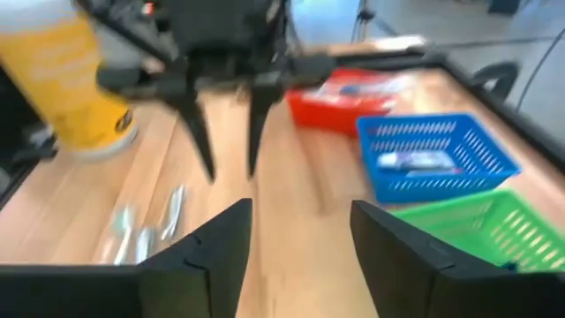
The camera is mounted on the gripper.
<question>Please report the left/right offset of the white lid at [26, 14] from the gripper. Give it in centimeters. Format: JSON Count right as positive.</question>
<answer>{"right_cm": -28.3}</answer>
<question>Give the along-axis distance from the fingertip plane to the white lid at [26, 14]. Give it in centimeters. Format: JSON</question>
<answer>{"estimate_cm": 24.4}</answer>
